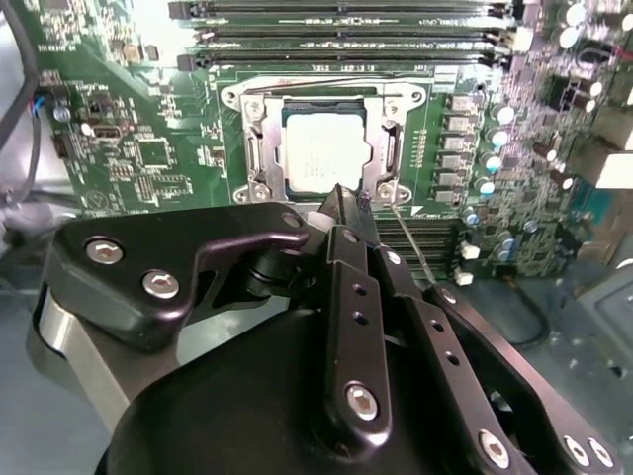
* **estimated 3D distance, the cpu at column 326, row 149 to the low green board at column 149, row 147:** 9.6 centimetres
* **farther target (the low green board at column 149, row 147, the surface at column 351, row 298):** the low green board at column 149, row 147
* **the cpu at column 326, row 149 depth from viewpoint:** 20.4 centimetres
* **viewer distance to the surface at column 189, row 311:** 7.1 centimetres
* **estimated depth of the surface at column 360, row 453:** 5.9 centimetres
* **estimated depth of the surface at column 175, row 340:** 7.4 centimetres
